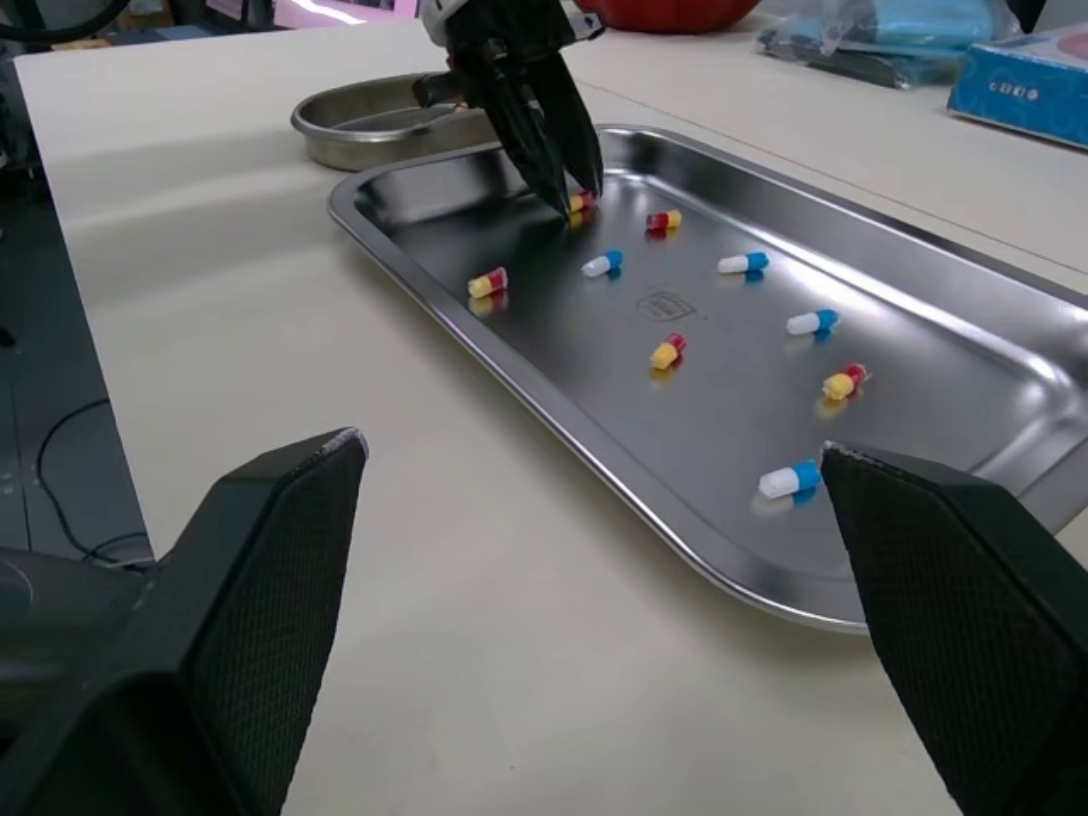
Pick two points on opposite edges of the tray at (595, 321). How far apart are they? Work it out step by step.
Real span ~ 28.7 cm
Endpoints: (335, 218), (1076, 512)
Apparent span = sqrt((1076 - 335)**2 + (512 - 218)**2) = 797 px
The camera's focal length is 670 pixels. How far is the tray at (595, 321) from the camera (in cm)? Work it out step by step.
Depth = focal length * real span / apparent span = 670 * 28.7 / 797 = 24.1 cm
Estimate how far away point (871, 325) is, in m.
0.277
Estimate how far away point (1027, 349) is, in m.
0.255
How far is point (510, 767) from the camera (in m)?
0.140
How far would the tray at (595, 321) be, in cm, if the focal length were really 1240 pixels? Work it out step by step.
Depth = focal length * real span / apparent span = 1240 * 28.7 / 797 = 44.7 cm
